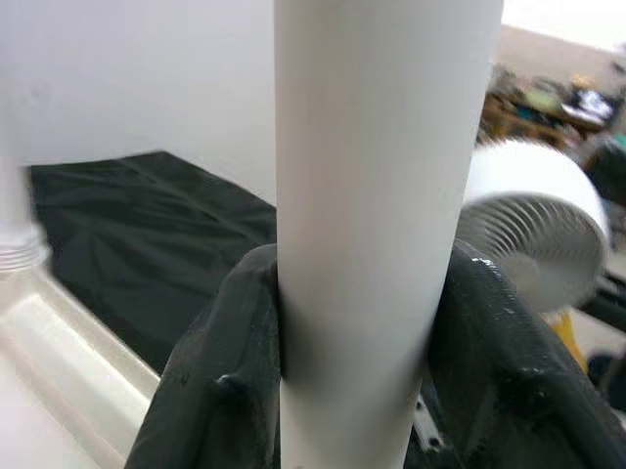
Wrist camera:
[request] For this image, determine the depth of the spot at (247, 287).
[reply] around 6.8 centimeters
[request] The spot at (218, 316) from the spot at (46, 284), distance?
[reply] around 40.3 centimeters
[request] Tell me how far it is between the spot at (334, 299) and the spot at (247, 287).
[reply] around 1.5 centimeters
